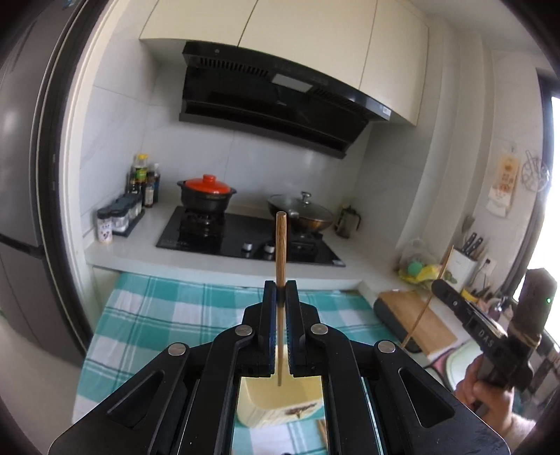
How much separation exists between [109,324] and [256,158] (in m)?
0.972

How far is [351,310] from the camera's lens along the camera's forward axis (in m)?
0.692

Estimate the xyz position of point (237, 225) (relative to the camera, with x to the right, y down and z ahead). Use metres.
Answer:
(-0.186, -0.031, 0.971)

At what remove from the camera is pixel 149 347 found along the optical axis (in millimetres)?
368

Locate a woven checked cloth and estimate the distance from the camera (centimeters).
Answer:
(158, 315), 46.0 centimeters

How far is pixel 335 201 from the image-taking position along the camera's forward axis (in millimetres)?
1279

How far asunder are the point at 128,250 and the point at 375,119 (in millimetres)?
1133

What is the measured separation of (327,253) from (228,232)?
1.440 feet

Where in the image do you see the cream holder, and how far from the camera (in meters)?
(280, 399), 0.256 meters

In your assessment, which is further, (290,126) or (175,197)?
(175,197)

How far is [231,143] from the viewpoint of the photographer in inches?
39.51

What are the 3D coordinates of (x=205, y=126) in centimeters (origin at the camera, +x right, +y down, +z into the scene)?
(-35.8, -52.0, 93.0)

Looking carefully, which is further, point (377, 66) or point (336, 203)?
point (336, 203)

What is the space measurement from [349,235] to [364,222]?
0.133 metres

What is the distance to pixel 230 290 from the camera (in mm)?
637

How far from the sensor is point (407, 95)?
721mm

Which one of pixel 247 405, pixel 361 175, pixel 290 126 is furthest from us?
pixel 361 175

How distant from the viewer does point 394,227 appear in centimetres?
93.2

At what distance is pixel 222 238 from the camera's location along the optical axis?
0.821 metres
